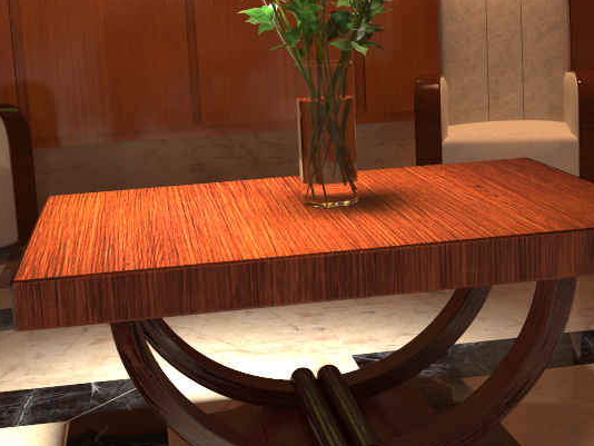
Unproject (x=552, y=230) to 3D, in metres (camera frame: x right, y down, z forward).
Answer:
(0.44, 0.01, 1.72)

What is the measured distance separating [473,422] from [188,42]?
304 cm

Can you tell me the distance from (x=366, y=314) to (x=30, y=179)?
63.4 inches

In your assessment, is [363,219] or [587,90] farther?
[587,90]

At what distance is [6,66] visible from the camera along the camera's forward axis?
444 centimetres

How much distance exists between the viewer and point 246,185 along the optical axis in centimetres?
227

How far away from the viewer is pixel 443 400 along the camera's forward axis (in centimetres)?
237

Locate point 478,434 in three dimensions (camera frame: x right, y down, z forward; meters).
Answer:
(0.35, 0.40, 1.93)

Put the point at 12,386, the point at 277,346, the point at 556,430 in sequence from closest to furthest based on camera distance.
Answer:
the point at 556,430, the point at 12,386, the point at 277,346

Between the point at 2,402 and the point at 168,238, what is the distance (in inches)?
37.0

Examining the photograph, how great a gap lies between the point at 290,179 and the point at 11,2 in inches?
103

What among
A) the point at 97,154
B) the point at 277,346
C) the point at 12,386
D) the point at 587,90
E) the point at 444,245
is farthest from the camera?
the point at 97,154

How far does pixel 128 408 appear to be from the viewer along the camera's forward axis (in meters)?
2.41

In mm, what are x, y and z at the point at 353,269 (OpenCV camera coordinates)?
(93, 77, 1663)

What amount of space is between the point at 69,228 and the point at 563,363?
133cm

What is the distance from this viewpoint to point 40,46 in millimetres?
4444

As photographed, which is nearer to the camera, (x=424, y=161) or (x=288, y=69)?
(x=424, y=161)

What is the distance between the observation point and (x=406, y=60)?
474 centimetres

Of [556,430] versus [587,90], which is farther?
[587,90]

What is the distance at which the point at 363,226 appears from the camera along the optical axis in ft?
5.97

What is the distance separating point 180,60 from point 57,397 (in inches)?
94.1

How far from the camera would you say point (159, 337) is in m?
2.16

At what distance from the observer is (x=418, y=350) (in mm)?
2268
